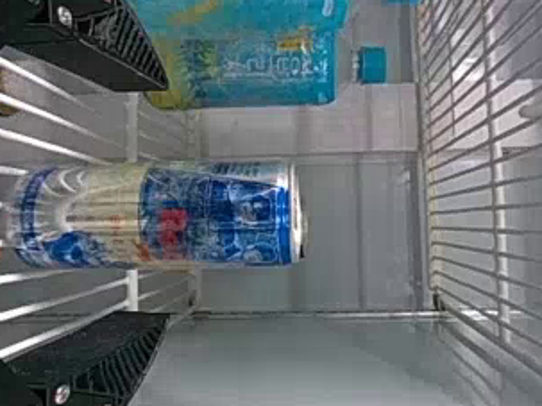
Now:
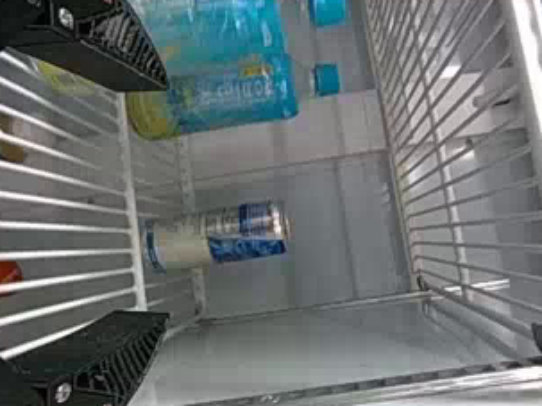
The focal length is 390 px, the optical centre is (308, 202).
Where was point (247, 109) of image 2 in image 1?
[278, 89]
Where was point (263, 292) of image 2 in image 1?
[264, 289]
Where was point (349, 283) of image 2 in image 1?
[358, 290]
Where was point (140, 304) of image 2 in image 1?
[131, 297]
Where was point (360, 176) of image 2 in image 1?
[384, 176]
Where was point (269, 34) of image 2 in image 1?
[331, 2]
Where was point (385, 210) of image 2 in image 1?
[405, 215]
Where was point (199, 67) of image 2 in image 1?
[237, 31]
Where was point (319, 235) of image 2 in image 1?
[332, 234]
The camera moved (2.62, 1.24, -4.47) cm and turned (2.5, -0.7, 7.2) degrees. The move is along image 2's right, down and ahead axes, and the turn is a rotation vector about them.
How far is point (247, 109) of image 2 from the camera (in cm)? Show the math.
Same point in image 1: (278, 89)
Lens distortion: small
With the camera's turn undone = (278, 89) rotated by (-2.5, 0.7, -7.2) degrees = (270, 112)
Shift in x = 270 - 247 = 23 px
Pixels from centre = 270 - 308 = -38 px
Depth = (focal length × move right - pixels from centre × move ahead) / shift = (390 × 2.62 - (-38) × (-4.47)) / 23 = (1021.8 - 169.86) / 23 = 851.94 / 23 = 37.0 cm
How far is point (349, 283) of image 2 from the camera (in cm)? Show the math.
Same point in image 1: (358, 290)
Lens distortion: small
With the camera's turn undone = (358, 290) rotated by (-2.5, 0.7, -7.2) degrees = (375, 301)
Shift in x = 375 - 349 = 26 px
Pixels from centre = 375 - 308 = 67 px
Depth = (focal length × move right - pixels from centre × move ahead) / shift = (390 × 2.62 - 67 × (-4.47)) / 26 = (1021.8 - (-299.49)) / 26 = 1321.29 / 26 = 50.8 cm
